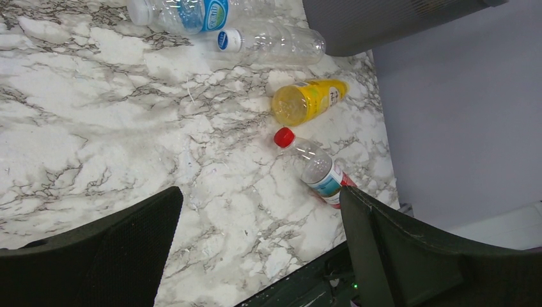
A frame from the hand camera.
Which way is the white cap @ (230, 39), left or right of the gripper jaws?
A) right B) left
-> B
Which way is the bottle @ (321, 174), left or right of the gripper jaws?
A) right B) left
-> A
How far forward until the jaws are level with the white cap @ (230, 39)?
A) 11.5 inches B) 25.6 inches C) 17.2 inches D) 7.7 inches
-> A
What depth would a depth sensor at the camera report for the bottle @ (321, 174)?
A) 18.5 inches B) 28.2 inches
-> A
